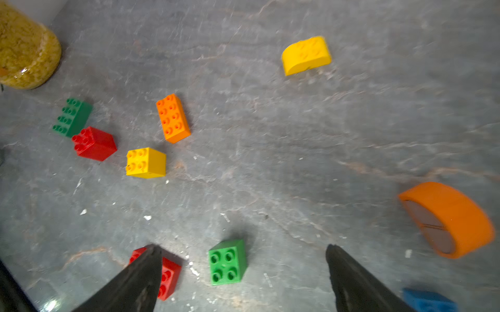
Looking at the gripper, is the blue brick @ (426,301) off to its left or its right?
right
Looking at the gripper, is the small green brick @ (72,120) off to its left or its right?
left
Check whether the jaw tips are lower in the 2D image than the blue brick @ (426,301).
no
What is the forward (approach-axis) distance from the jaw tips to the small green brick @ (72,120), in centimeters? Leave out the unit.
22.5
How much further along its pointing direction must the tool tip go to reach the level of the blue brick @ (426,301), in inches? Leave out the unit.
1.0
